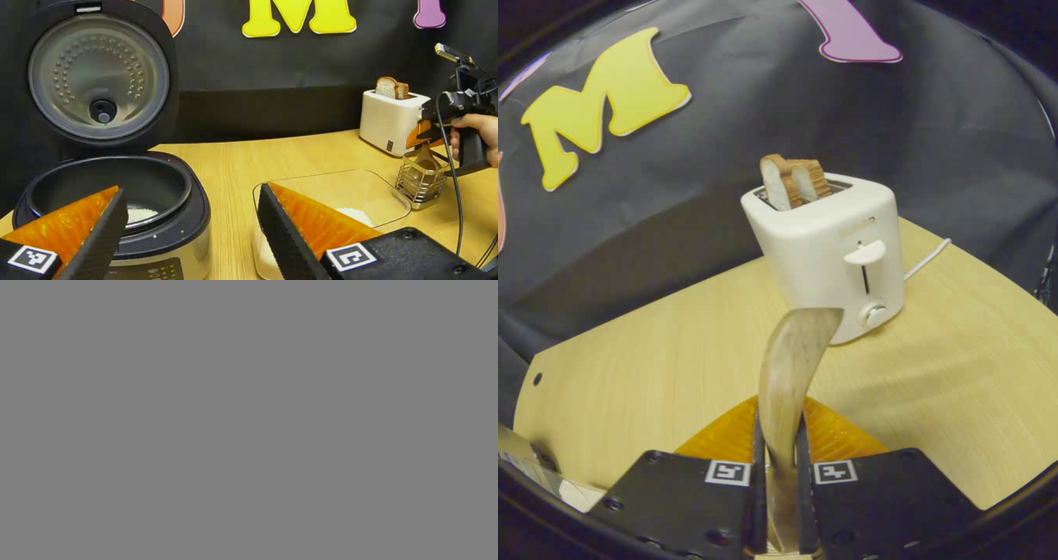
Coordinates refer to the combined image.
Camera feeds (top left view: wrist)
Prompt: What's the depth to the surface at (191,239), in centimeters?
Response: 21.6 centimeters.

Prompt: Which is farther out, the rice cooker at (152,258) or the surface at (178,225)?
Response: The surface at (178,225).

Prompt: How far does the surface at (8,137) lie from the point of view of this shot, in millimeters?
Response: 640 millimeters.

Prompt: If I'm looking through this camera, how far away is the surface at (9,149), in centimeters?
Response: 64.8 centimeters.

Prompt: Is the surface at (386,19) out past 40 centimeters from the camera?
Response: Yes.

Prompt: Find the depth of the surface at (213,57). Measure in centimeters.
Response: 73.5 centimeters.

